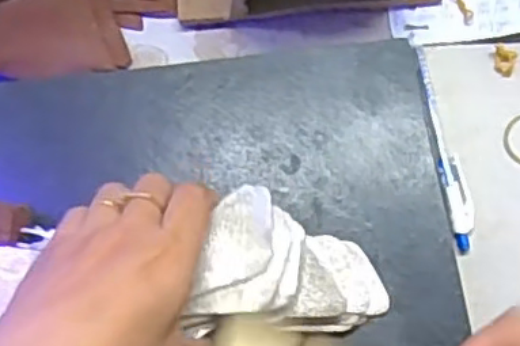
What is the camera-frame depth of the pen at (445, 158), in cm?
46.7
